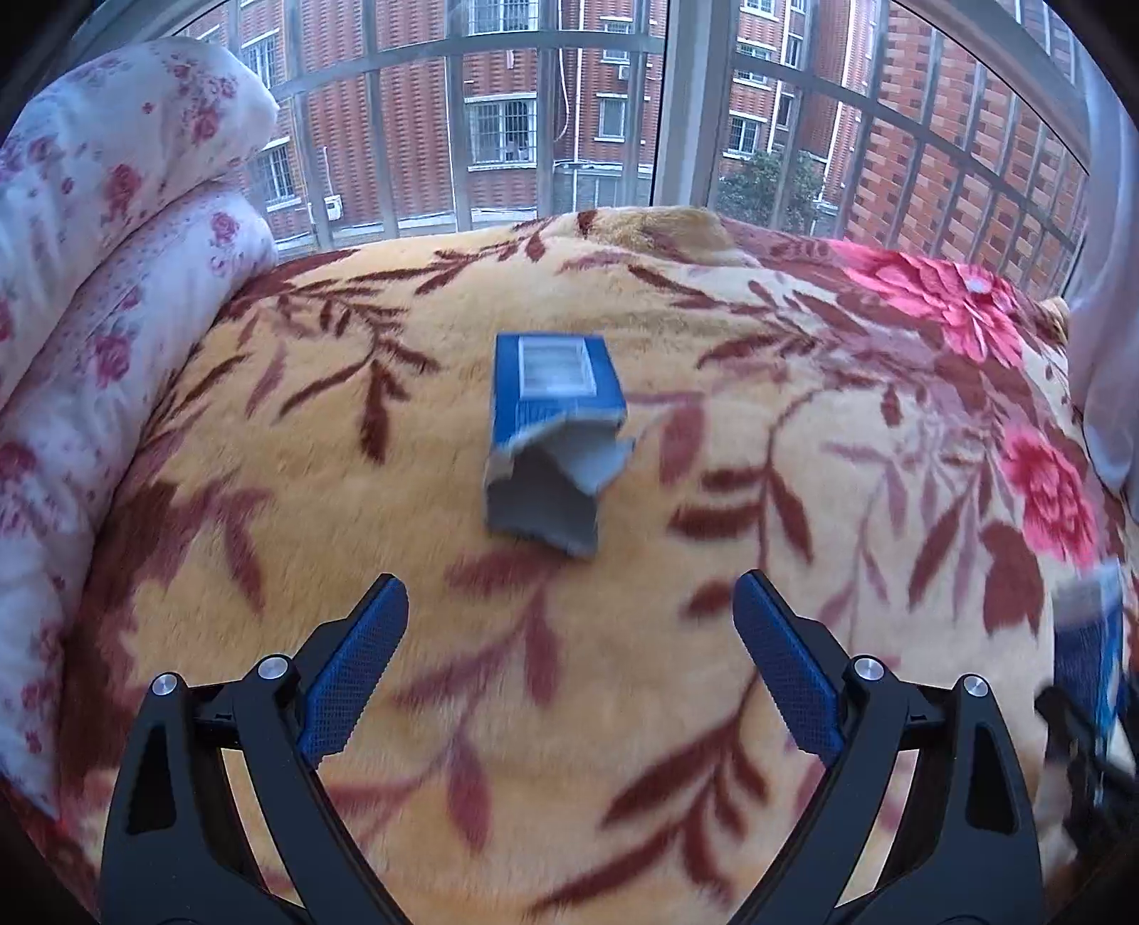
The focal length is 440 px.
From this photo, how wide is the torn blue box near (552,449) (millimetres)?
50 mm
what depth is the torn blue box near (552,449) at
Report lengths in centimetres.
15.7 cm
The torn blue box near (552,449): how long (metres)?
0.090 m
